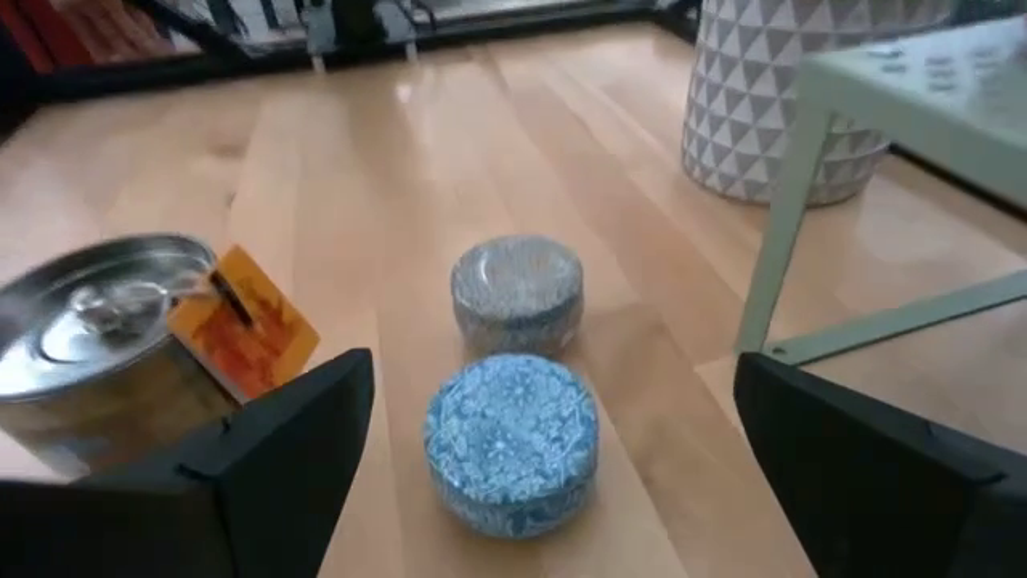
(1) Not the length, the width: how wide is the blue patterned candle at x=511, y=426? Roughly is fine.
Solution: 2 in.
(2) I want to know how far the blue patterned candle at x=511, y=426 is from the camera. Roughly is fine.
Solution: 7 in.
